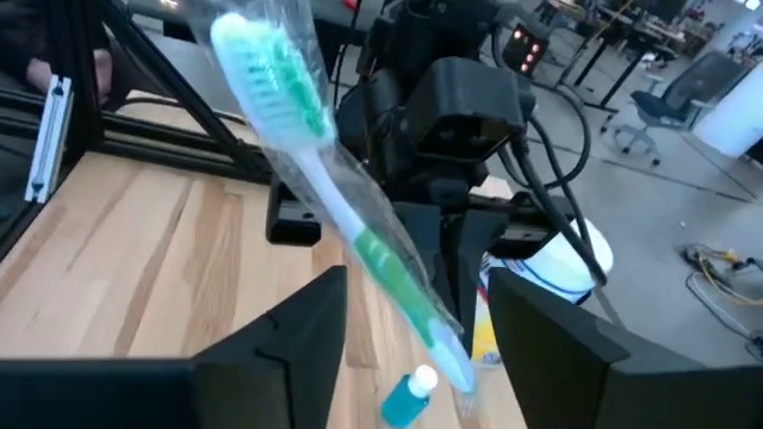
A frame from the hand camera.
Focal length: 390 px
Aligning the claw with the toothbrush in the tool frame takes 1.4 inches to the left and 2.2 inches up.
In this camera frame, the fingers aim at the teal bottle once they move down.
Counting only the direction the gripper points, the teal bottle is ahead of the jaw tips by 7.9 inches.
